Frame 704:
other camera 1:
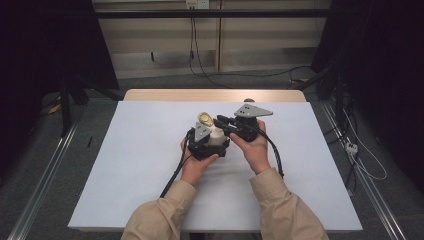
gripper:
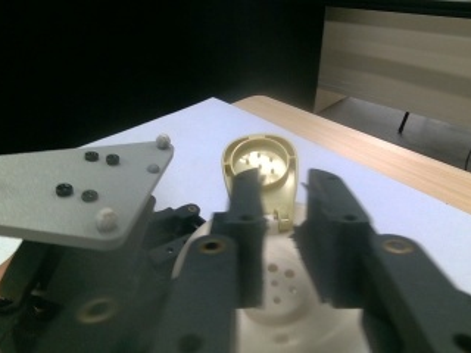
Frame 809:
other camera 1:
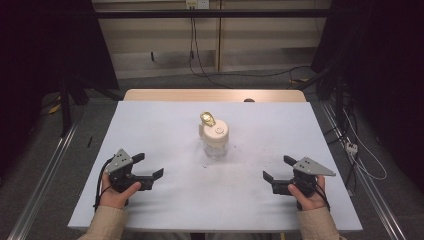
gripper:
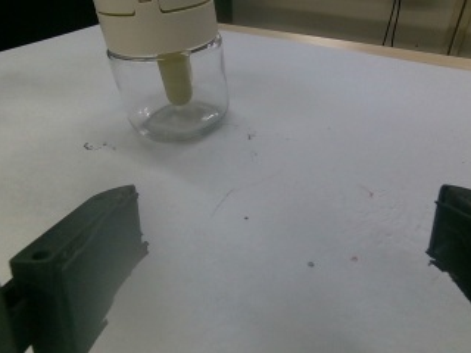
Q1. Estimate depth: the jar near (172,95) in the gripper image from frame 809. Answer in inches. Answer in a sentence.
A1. Looking through the camera, the jar near (172,95) in the gripper image from frame 809 is about 9.2 inches away.

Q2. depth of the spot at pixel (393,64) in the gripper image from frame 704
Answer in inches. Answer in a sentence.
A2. The spot at pixel (393,64) in the gripper image from frame 704 lies at roughly 51.7 inches from the camera.

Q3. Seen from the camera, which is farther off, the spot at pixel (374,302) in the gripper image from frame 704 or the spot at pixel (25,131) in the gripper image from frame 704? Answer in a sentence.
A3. Between the spot at pixel (374,302) in the gripper image from frame 704 and the spot at pixel (25,131) in the gripper image from frame 704, the object deeper in the scene is the spot at pixel (25,131) in the gripper image from frame 704.

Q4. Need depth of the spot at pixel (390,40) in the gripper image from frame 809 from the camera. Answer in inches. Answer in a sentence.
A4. The camera depth at the spot at pixel (390,40) in the gripper image from frame 809 is 51.9 inches.

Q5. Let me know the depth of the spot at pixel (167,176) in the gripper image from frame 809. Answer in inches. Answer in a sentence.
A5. The range from the camera to the spot at pixel (167,176) in the gripper image from frame 809 is 8.8 inches.

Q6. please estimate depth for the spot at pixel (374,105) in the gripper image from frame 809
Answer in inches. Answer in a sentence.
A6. Seen from the camera, the spot at pixel (374,105) in the gripper image from frame 809 lies at a depth of 10.8 inches.

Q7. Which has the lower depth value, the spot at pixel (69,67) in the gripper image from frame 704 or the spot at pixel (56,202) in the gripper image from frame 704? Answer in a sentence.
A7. Checking the spot at pixel (69,67) in the gripper image from frame 704 against the spot at pixel (56,202) in the gripper image from frame 704, the one with less depth is the spot at pixel (56,202) in the gripper image from frame 704.

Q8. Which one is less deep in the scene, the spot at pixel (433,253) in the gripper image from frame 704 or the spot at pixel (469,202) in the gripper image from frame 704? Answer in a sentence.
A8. Of the spot at pixel (433,253) in the gripper image from frame 704 and the spot at pixel (469,202) in the gripper image from frame 704, the lower depth value goes to the spot at pixel (433,253) in the gripper image from frame 704.

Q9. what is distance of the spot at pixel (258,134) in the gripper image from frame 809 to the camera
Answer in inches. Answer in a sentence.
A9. Judging by eye, the spot at pixel (258,134) in the gripper image from frame 809 is 10.0 inches from the camera.

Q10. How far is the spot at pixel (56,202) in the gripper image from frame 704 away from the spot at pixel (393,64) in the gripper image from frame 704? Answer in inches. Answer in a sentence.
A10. Going straight from the spot at pixel (56,202) in the gripper image from frame 704 to the spot at pixel (393,64) in the gripper image from frame 704 covers 59.1 inches.

